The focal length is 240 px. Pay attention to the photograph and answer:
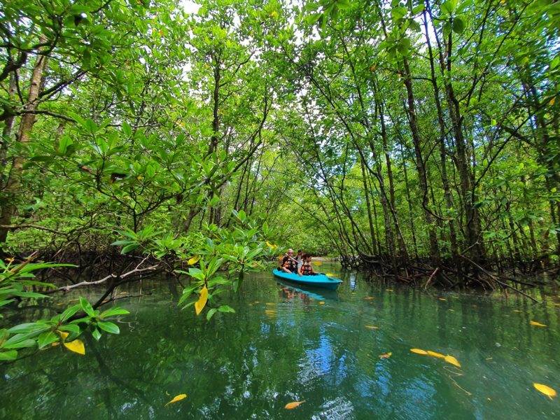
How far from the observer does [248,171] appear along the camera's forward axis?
1173 centimetres

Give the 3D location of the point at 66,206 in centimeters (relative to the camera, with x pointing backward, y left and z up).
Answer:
(-379, 345, 6)

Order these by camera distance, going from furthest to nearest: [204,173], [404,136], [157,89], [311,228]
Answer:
[311,228] > [404,136] > [157,89] > [204,173]

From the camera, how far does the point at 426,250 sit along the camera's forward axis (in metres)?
13.5

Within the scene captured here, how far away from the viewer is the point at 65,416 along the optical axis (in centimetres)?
189

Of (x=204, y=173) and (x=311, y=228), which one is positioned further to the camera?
(x=311, y=228)

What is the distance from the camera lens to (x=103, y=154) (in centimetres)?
127

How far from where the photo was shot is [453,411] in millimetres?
1970

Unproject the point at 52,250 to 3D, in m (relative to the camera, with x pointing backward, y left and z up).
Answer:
(-6.15, 5.96, -1.07)

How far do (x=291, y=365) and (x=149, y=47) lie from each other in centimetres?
524

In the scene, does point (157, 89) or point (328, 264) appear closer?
point (157, 89)

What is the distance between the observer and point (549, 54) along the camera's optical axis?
12.3ft

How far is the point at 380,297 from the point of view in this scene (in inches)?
262

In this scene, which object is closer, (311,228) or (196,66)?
(196,66)

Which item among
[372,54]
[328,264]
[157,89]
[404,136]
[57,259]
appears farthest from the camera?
[328,264]

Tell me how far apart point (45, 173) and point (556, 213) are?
13156mm

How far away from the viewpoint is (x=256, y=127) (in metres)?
10.1

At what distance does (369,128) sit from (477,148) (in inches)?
236

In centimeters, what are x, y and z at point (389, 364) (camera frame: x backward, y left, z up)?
(-274, -128, -180)

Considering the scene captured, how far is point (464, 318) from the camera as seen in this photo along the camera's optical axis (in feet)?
14.4

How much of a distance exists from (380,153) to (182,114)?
5692 mm

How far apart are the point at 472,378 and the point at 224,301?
4792mm

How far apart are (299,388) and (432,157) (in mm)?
10060
